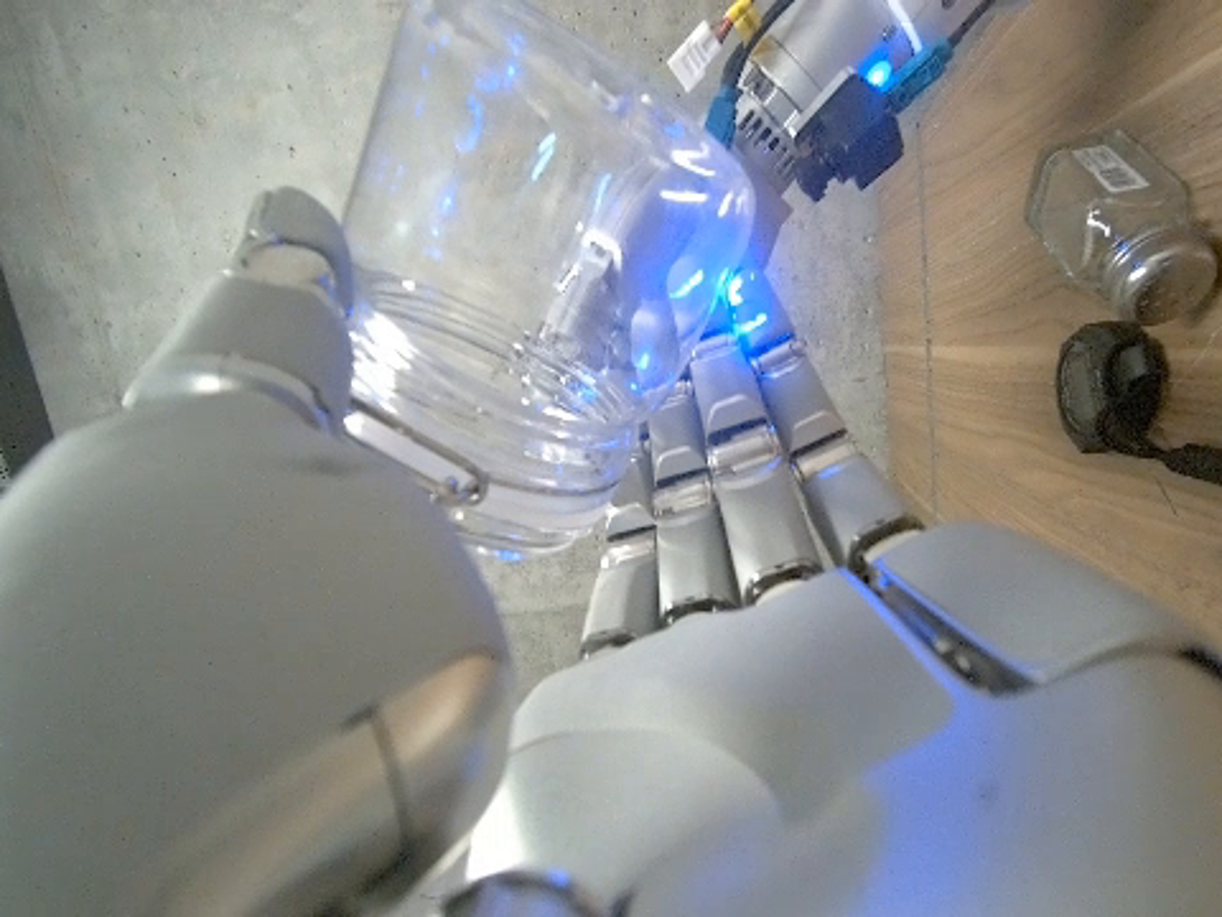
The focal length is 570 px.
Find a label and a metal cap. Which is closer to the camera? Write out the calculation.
Label: pixel (1111, 169), depth: about 25.7 cm
Metal cap: pixel (1162, 266), depth: about 22.7 cm
Comparison: 22.7 < 25.7
Answer: metal cap
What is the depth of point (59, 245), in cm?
96.6
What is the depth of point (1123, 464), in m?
0.302
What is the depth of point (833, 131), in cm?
22.2
